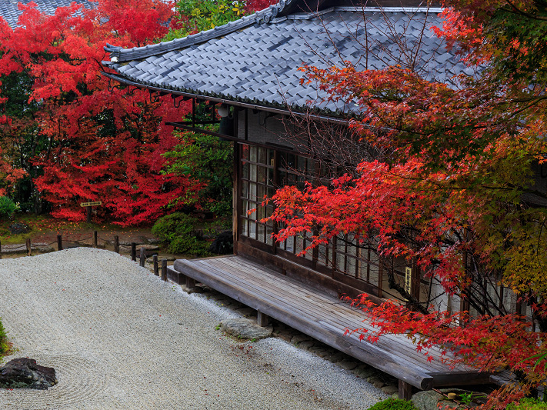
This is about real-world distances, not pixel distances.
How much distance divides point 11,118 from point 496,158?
676 inches

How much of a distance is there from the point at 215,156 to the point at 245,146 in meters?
3.19

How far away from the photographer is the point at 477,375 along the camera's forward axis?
23.9 feet

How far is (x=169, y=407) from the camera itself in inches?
288

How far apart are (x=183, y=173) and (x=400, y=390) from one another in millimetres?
9622

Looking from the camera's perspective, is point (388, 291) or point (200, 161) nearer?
point (388, 291)

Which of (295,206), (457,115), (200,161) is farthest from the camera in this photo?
(200,161)

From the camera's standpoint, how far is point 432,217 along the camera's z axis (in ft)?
20.8

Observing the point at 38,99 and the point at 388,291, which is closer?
the point at 388,291

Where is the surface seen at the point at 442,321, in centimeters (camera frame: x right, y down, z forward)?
(158, 108, 565)

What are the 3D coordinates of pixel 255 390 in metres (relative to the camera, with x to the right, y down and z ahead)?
(-0.23, 2.39, 7.82)

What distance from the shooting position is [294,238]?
10910 mm

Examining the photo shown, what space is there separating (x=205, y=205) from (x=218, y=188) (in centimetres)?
57

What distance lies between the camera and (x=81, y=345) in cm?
925

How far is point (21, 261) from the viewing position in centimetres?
1393

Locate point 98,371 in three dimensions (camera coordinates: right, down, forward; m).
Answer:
(-2.38, 2.27, 8.31)

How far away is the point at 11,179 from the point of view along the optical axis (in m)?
17.9

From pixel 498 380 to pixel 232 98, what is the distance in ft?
18.5

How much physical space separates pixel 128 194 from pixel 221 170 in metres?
4.05

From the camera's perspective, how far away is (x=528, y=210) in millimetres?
4489

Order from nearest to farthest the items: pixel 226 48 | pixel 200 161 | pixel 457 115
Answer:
pixel 457 115, pixel 226 48, pixel 200 161

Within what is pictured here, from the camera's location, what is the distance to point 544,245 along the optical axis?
461 cm

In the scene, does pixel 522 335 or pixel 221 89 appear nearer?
pixel 522 335
